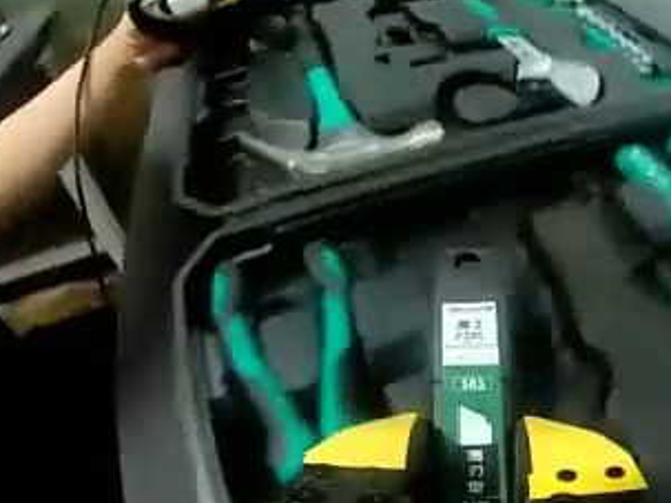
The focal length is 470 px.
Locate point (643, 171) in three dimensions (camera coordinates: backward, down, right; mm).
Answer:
(-200, -40, 155)

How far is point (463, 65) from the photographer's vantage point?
274mm

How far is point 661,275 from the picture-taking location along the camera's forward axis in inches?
6.37

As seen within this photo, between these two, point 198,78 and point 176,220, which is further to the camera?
point 198,78

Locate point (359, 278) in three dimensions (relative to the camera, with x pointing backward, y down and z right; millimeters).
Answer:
(-192, 11, 10)

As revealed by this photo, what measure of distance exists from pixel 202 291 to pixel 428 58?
8.08 inches

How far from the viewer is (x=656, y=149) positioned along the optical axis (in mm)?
209

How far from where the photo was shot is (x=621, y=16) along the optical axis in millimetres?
312

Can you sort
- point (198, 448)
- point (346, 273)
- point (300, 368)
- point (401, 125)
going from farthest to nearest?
1. point (401, 125)
2. point (346, 273)
3. point (300, 368)
4. point (198, 448)

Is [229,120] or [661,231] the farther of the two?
[229,120]

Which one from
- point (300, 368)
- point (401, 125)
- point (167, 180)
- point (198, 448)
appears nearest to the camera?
point (198, 448)

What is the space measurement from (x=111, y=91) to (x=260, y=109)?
24.9cm

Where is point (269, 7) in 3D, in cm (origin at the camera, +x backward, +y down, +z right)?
(-36.7, -20.5, -6.9)

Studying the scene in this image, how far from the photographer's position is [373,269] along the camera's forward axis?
0.194 metres

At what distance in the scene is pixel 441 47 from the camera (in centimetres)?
29.9

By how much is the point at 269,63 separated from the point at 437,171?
168 mm

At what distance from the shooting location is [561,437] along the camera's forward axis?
0.297ft

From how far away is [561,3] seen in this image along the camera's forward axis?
33.2 centimetres

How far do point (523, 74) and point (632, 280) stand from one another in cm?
16.0

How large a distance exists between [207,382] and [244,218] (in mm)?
76

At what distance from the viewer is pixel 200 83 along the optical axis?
310 millimetres

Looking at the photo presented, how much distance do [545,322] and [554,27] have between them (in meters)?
0.262

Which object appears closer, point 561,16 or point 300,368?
point 300,368
